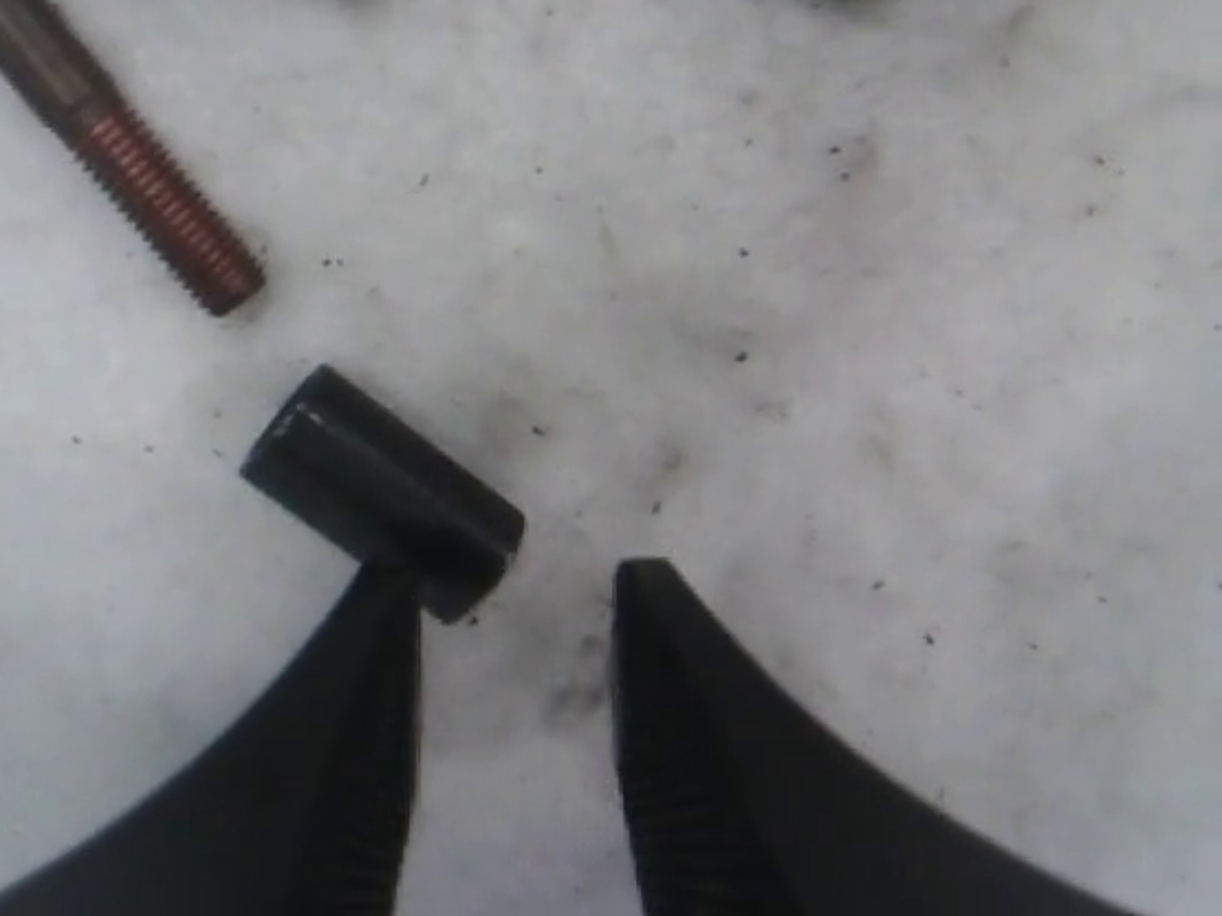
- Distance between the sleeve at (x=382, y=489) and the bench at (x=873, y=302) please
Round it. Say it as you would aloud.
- Seven centimetres
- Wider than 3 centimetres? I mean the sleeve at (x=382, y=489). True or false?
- False
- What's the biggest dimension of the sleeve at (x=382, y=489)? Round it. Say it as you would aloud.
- Three centimetres
